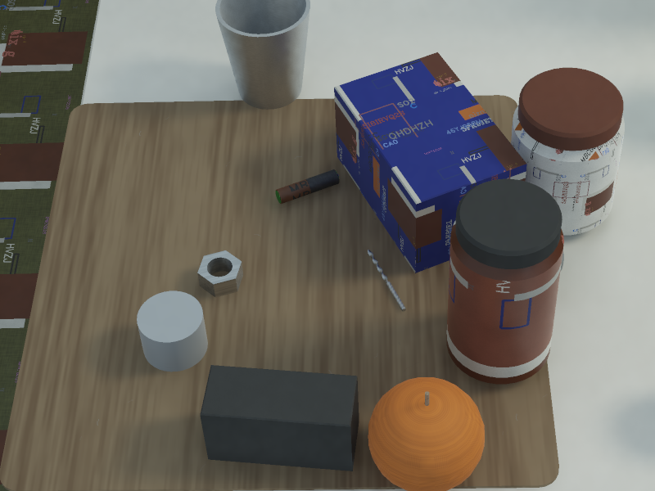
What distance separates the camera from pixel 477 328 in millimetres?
817

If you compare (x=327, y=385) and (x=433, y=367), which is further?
(x=433, y=367)

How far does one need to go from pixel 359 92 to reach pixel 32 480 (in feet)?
1.080

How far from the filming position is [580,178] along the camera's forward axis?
34.99 inches

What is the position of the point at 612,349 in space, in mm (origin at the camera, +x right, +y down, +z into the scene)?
(177, 64, 875)

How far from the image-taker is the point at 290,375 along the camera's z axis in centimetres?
81.0

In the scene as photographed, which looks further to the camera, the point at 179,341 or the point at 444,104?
the point at 444,104

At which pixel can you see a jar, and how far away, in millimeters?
(571, 141), 868 millimeters

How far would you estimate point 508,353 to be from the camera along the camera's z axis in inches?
32.55

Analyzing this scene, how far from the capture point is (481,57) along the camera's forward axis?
3.484 feet

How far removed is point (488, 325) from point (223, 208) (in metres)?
0.236

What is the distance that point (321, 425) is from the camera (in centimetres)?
78.7

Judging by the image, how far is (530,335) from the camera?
2.689 ft

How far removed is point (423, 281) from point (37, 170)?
1.508m

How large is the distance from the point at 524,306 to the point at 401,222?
0.452ft

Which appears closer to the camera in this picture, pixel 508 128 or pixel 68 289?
pixel 68 289

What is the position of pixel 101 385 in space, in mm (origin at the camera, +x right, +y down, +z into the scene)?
(-139, 86, 869)

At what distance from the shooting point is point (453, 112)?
922 mm
